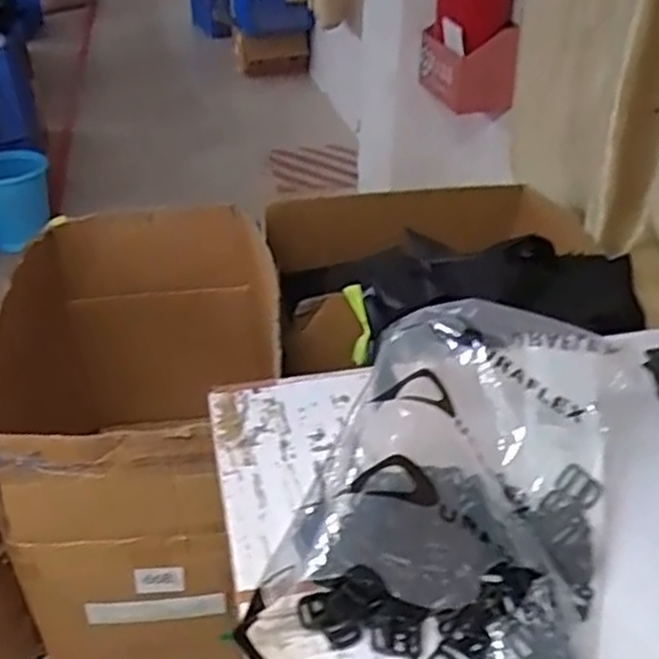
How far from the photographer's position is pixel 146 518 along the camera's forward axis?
1037 mm

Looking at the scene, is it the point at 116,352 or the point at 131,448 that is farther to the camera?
the point at 116,352

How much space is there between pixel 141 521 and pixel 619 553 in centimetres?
67.4

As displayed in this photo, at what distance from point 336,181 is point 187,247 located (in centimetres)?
137.3

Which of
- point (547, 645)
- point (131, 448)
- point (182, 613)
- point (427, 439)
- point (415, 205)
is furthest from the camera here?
point (415, 205)

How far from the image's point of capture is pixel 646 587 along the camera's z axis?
0.569 m

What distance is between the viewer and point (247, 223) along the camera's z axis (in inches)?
59.61

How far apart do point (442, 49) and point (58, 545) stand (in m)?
1.548

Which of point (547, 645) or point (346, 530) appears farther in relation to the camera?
point (346, 530)

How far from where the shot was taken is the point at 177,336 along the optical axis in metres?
1.724

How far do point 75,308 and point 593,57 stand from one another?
115.9 cm

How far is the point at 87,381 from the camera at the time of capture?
5.772 ft

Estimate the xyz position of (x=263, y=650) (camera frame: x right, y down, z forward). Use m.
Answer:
(-0.047, 0.230, 0.526)

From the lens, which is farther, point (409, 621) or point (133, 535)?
point (133, 535)

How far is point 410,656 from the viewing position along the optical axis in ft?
1.712

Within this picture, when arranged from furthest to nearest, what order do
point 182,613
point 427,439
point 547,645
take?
point 182,613, point 427,439, point 547,645

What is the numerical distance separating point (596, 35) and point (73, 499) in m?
1.237

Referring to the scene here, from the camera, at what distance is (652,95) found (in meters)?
1.308

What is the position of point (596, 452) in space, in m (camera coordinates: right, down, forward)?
(0.220, 0.102, 0.619)

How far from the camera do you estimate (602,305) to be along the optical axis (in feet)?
3.403

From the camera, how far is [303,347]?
1.250 metres

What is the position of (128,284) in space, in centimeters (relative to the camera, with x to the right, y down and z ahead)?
(-42.7, -9.5, 158.4)

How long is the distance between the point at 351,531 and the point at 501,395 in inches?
6.54
